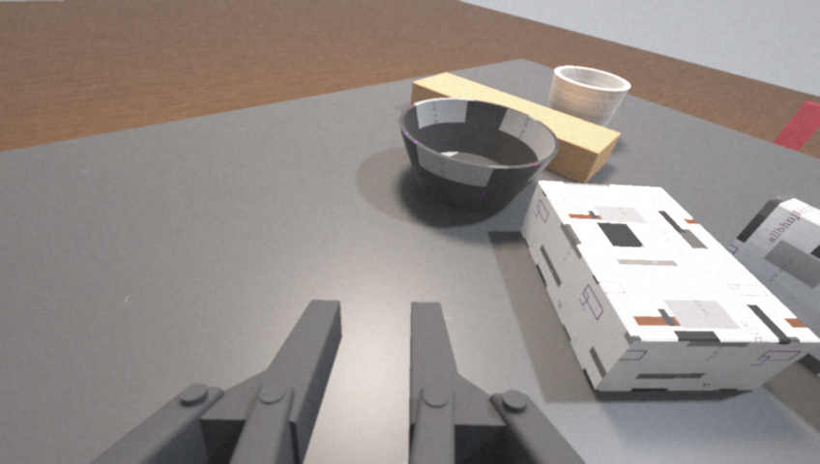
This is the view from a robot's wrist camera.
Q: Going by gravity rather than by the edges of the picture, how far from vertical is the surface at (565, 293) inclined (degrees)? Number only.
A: 0
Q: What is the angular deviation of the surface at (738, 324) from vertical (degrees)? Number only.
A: 90
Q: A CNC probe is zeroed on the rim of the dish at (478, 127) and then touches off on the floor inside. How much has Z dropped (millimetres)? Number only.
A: 45
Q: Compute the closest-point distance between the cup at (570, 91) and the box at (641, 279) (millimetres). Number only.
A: 157
